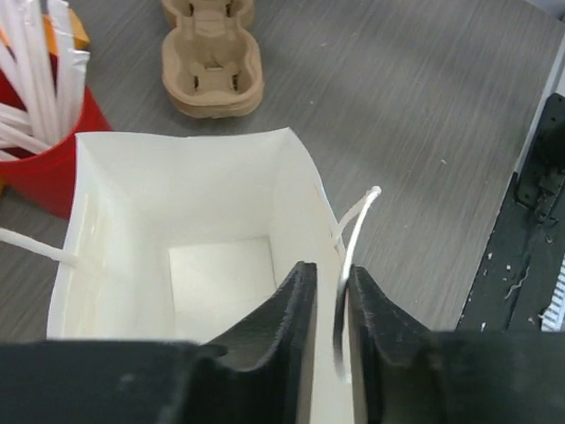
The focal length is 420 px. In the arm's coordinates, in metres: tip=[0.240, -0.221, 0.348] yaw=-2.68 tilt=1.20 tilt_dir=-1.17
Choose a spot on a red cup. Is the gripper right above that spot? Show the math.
Red cup: pixel (43, 179)
Going straight down, the gripper lands at: (282, 329)
Gap right in the image ≈ -0.211 m
Gap up in the image ≈ 0.113 m
Image right, in the arm's axes = (cos(yaw), sin(yaw)) = (cos(-2.68), sin(-2.68)) = (-0.895, -0.445)
Image up, in the arm's axes = (-sin(yaw), cos(yaw)) = (0.445, -0.895)
Move = gap right · image right + gap up · image up = -0.211 · (-0.895, -0.445) + 0.113 · (0.445, -0.895) = (0.239, -0.007) m
New position = tip + move = (0.240, -0.221) + (0.239, -0.007) = (0.479, -0.228) m
Distance to move = √(0.239² + (-0.007)²) = 0.239 m
Lined up (within 0.02 m)? 0.239 ≥ 0.02, so no
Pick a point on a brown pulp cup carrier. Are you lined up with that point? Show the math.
Brown pulp cup carrier: pixel (213, 73)
Going straight down, the gripper lands at: (282, 329)
Gap right in the image ≈ -0.097 m
Gap up in the image ≈ 0.296 m
Image right, in the arm's axes = (cos(yaw), sin(yaw)) = (cos(-2.68), sin(-2.68)) = (-0.895, -0.445)
Image up, in the arm's axes = (-sin(yaw), cos(yaw)) = (0.445, -0.895)
Move = gap right · image right + gap up · image up = -0.097 · (-0.895, -0.445) + 0.296 · (0.445, -0.895) = (0.219, -0.222) m
New position = tip + move = (0.240, -0.221) + (0.219, -0.222) = (0.459, -0.443) m
Distance to move = √(0.219² + (-0.222)²) = 0.312 m
Lined up (within 0.02 m)? 0.312 ≥ 0.02, so no
